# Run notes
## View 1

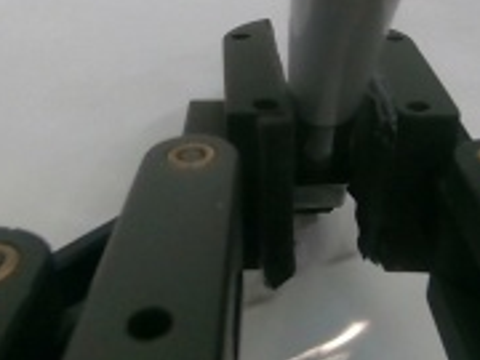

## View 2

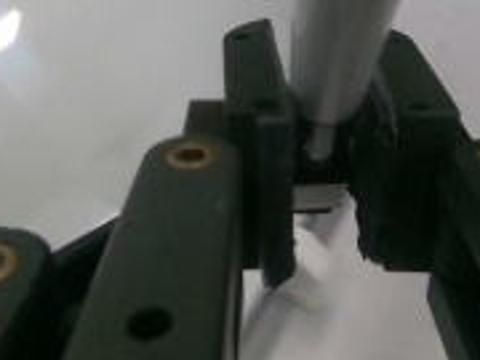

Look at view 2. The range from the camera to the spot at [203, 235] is 2.5 inches.
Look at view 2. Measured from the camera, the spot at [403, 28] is 14.4 inches away.
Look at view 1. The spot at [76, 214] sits 4.1 inches from the camera.
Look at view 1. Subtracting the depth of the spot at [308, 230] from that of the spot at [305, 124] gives -1.0 inches.
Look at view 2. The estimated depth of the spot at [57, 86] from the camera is 6.7 inches.
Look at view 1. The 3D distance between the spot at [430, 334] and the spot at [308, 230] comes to 1.3 inches.
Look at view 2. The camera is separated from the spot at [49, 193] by 6.4 inches.
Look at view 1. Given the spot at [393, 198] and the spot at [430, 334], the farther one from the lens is the spot at [430, 334].
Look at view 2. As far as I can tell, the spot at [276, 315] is 9.0 inches from the camera.
